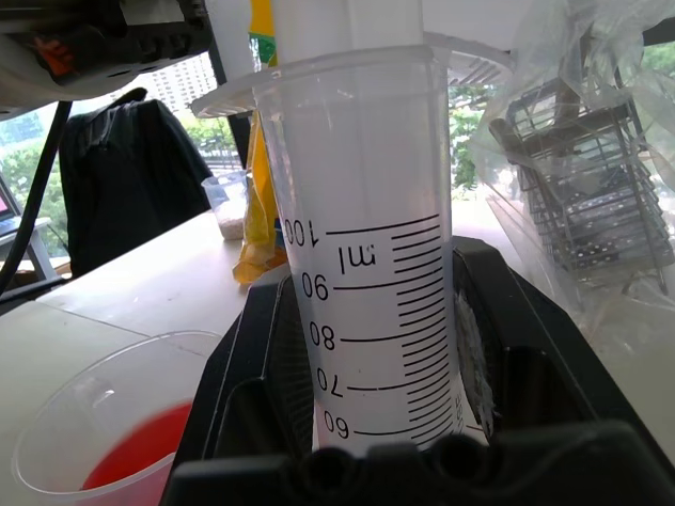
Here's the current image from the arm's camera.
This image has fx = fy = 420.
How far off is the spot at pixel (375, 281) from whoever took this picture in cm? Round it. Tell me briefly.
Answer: Depth: 8 cm.
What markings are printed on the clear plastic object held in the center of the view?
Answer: Black graduation lines and numbers
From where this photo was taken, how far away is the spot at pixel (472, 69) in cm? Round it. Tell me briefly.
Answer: Roughly 8 cm from the viewpoint.
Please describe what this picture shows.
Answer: A black gripper holds a clear graduated plastic syringe above a white table, with a clear cup of red contents on the left and a metal rack in a clear plastic bag on the right.
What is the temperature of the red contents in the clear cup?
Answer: Cannot be determined from the photo
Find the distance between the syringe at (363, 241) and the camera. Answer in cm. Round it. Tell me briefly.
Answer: About 8 cm.
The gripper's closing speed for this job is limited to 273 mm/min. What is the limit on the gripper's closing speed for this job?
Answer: The closing speed is limited to 273 mm/min.
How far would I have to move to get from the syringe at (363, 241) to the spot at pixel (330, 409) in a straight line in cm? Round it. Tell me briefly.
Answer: Just about 4 cm.
